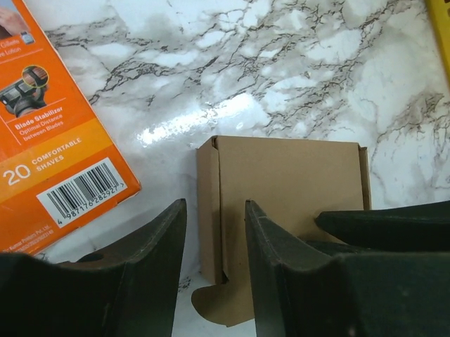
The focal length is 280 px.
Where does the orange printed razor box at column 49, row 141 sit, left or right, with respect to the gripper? left
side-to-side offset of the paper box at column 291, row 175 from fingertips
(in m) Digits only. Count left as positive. -0.05
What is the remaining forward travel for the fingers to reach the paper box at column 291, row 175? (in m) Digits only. 0.03
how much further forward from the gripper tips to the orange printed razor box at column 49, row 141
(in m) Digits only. 0.01
